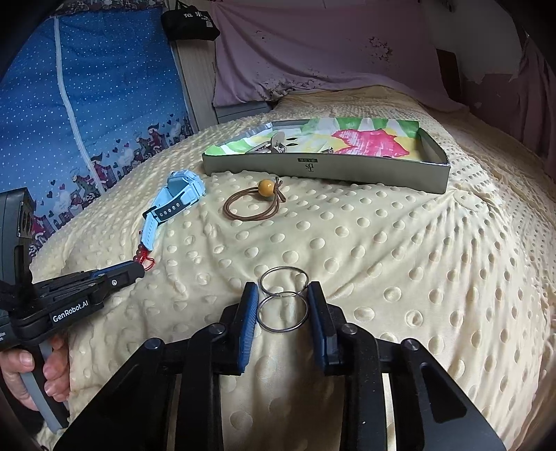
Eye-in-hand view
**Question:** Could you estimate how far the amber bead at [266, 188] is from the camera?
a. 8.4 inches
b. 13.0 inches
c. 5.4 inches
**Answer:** a

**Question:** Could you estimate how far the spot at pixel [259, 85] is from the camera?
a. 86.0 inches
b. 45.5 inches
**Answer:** b

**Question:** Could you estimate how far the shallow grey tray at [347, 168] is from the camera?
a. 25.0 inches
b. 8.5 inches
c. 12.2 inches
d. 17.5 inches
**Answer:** b

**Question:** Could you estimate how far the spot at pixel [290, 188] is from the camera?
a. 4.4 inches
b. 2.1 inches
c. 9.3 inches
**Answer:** c

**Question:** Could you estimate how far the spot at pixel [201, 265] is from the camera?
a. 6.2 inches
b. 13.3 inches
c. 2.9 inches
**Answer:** a

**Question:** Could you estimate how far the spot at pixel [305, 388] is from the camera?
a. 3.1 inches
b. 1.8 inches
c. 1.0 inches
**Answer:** a

